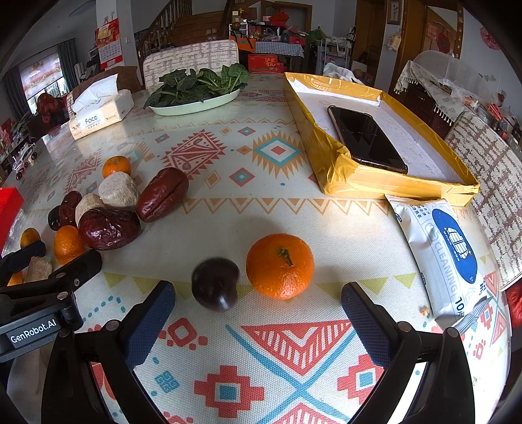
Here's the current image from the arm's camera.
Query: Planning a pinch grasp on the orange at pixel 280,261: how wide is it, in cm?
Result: Looks like 3.5 cm.
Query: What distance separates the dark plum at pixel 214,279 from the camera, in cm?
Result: Roughly 9.8 cm from the viewpoint.
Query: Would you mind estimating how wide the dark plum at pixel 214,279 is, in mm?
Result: 24 mm, roughly.
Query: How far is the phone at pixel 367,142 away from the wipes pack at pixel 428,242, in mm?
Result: 140 mm or so.
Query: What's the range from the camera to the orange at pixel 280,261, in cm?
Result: 9.3 cm from the camera.
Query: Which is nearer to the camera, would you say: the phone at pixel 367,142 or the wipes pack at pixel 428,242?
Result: The wipes pack is closer.
